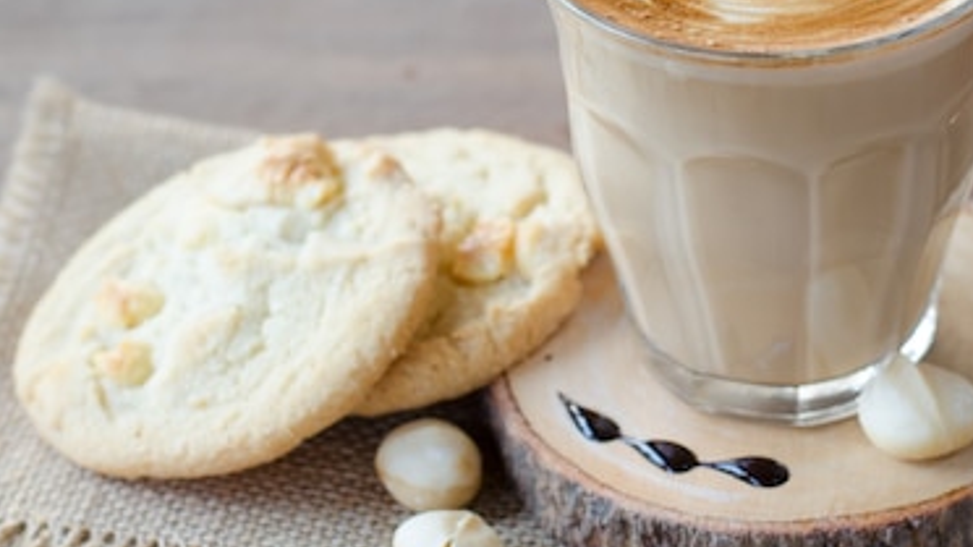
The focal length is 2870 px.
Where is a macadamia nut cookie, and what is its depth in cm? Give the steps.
Pixel: (234, 310)
Opposite edges: (35, 425), (427, 200)
Size in the image = √((427 − 35)² + (425 − 200)²) = 452 px
Real size ≈ 8.1 cm
Distance = focal length × real size / size in the image = 2870 × 8.1 / 452 = 51.4 cm
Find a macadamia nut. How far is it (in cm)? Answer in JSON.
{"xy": [921, 409], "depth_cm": 48.4}
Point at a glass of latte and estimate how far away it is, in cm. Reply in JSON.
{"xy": [775, 90], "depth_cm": 45.5}
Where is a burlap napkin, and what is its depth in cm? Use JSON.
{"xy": [338, 490], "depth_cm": 51.3}
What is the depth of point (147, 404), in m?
0.506
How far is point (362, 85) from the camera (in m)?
0.626
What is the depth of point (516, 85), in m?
0.624
